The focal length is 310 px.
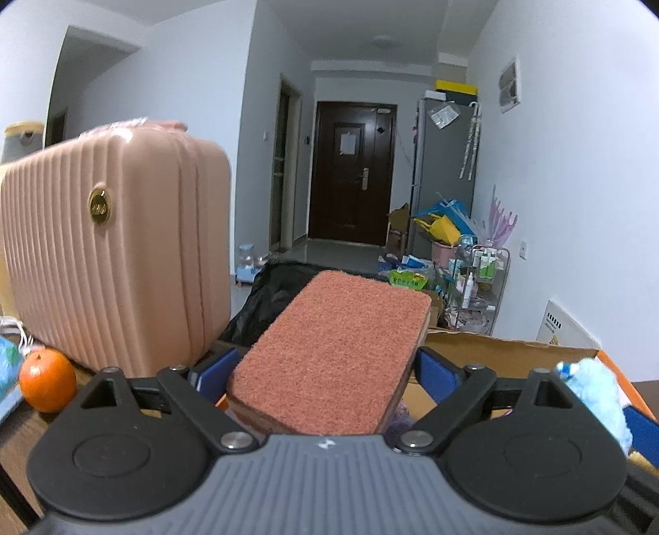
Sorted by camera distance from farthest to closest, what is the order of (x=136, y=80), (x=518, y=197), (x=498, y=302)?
(x=136, y=80) → (x=498, y=302) → (x=518, y=197)

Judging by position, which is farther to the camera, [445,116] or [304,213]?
[304,213]

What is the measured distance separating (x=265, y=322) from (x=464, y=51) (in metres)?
3.386

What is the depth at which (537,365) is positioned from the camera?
0.848ft

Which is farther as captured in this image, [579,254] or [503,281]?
[503,281]

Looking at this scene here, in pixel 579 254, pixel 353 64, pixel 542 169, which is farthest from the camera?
pixel 353 64

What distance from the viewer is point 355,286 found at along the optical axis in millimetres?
167

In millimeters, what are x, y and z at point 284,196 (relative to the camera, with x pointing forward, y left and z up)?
(3760, 543, 977)

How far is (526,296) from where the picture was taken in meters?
1.322

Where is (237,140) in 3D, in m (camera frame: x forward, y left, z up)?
(2.288, 0.738, 1.107)

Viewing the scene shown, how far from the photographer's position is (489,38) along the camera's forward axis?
67.89 inches

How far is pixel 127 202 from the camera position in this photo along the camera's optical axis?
175mm

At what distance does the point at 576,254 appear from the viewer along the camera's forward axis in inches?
35.16

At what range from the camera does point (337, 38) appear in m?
2.914

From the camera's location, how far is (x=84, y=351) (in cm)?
22.9

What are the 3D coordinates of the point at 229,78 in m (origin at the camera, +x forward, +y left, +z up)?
(2.130, 0.831, 1.665)

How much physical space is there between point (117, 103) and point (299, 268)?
10.156 feet

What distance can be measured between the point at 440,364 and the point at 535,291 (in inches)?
57.08

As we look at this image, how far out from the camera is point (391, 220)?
4181 mm

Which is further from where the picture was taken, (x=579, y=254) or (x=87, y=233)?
(x=579, y=254)

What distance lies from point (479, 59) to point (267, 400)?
10.498 ft

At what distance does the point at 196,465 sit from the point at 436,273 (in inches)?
97.46

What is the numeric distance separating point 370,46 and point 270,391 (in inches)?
164.31
